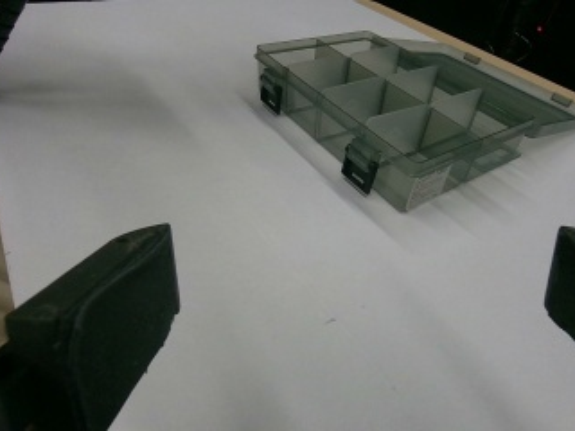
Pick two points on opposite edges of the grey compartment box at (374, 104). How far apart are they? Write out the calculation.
Physical size ≈ 21.3 cm
Edges: (258, 51), (503, 163)
Size in pixels = sqrt((503 - 258)^2 + (163 - 51)^2) = 269 px
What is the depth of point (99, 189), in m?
0.24
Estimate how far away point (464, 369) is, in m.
0.18
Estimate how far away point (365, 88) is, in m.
0.30
